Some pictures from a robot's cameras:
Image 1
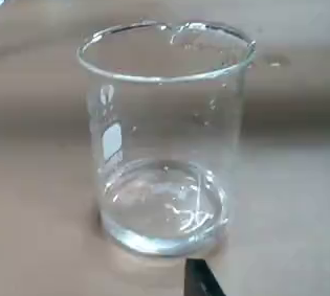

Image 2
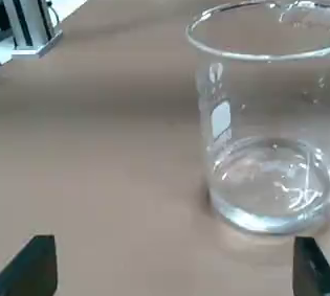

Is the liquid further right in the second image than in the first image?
yes
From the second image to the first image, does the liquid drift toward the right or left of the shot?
left
